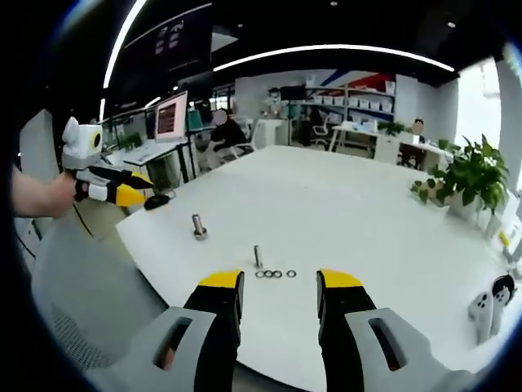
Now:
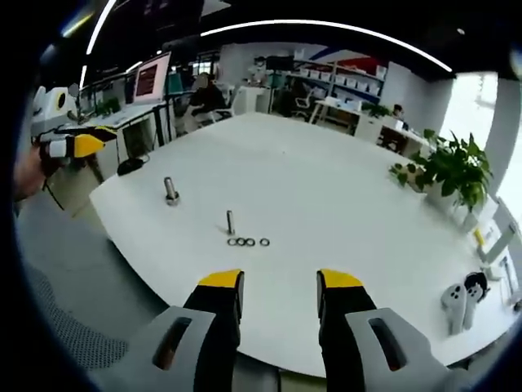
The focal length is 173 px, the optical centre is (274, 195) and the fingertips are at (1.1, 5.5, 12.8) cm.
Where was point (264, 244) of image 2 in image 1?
[291, 275]
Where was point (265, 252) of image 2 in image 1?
[292, 283]
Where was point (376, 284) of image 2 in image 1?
[398, 303]
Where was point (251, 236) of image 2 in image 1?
[278, 268]
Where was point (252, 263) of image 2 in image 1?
[278, 292]
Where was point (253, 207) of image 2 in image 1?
[279, 241]
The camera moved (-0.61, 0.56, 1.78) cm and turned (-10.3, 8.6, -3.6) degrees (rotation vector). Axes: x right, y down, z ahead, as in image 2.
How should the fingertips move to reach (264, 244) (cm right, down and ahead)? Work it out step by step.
Same point in image 1: (291, 275)
Lens distortion: small
With the camera's turn undone = (291, 275) rotated by (10.3, -8.6, 3.6) degrees = (261, 240)
Disparity in y = 240 - 244 = -4 px, too small to triangulate
Estimated depth ≈ 31.6 cm
Right of the camera ≈ -1.8 cm
Down from the camera ≈ 9.1 cm
From the fingertips = (right, down, depth) - fingertips = (-1.8, 9.1, 31.6) - (1.1, 5.5, 12.8) = (-2.9, 3.6, 18.8) cm
If I closed now, would that point be between the fingertips? no
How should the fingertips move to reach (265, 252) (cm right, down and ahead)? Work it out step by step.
Same point in image 1: (292, 283)
Lens distortion: small
With the camera's turn undone = (292, 283) rotated by (10.3, -8.6, 3.6) degrees = (261, 247)
Disparity in y = 247 - 252 = -5 px, too small to triangulate
Estimated depth ≈ 30.1 cm
Right of the camera ≈ -1.7 cm
Down from the camera ≈ 10.4 cm
From the fingertips = (right, down, depth) - fingertips = (-1.7, 10.4, 30.1) - (1.1, 5.5, 12.8) = (-2.8, 4.9, 17.3) cm
If I closed now, would that point be between the fingertips? no
